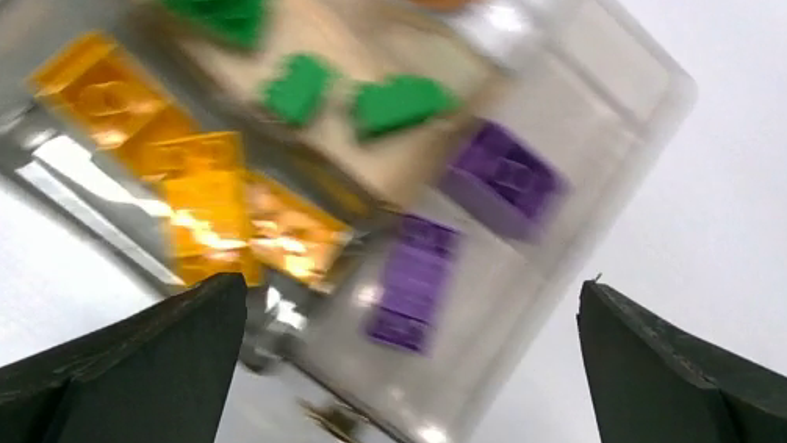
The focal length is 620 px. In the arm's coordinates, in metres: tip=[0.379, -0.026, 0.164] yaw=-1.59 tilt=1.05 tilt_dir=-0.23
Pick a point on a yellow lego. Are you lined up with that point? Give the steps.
Yellow lego: pixel (296, 238)
Spot straight below the gripper: (315, 299)
Gap right in the image ≈ -0.011 m
Gap up in the image ≈ 0.027 m
Image right, in the arm's axes = (cos(yaw), sin(yaw)) = (cos(-1.59), sin(-1.59)) = (-0.019, -1.000)
Image up, in the arm's axes = (-sin(yaw), cos(yaw)) = (1.000, -0.019)
Move = gap right × image right + gap up × image up = -0.011 × (-0.019, -1.000) + 0.027 × (1.000, -0.019) = (0.027, 0.010) m
Goal = tip + move = (0.379, -0.026) + (0.027, 0.010) = (0.406, -0.016) m
Distance to move = √(0.027² + 0.010²) = 0.029 m
Lined up (within 0.02 m)? 0.029 ≥ 0.02, so no
